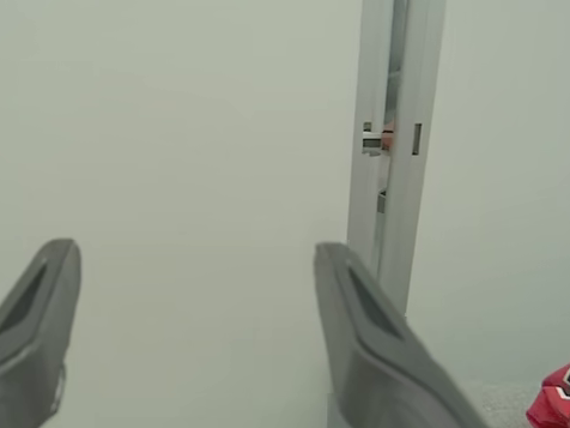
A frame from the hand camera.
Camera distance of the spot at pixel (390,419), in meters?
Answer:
~0.081 meters
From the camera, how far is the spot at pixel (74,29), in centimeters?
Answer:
~59.1 centimeters
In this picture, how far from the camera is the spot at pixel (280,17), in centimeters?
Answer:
~61.8 centimeters
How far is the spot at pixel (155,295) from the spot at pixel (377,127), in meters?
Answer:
~0.322 meters
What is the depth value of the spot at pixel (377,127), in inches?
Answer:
~26.4 inches
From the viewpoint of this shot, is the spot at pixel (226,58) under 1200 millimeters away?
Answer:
Yep
